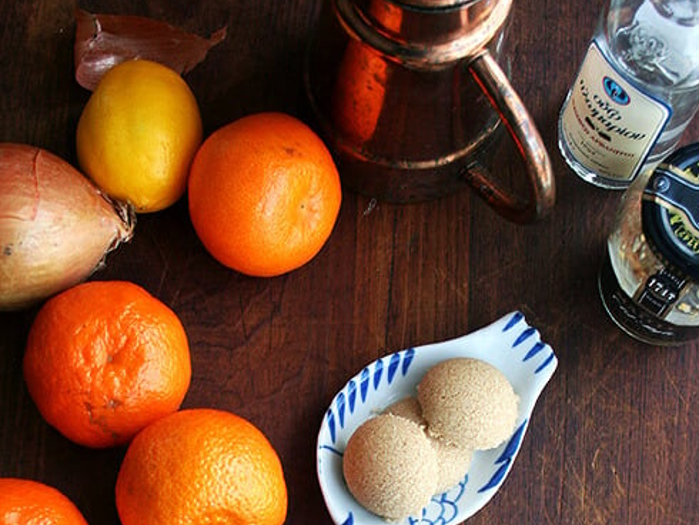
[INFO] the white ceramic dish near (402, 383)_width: 8 cm
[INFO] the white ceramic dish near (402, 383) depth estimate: 77 cm
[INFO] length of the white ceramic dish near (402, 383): 12 cm
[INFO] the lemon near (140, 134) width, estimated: 5 cm
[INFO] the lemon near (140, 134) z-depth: 73 cm
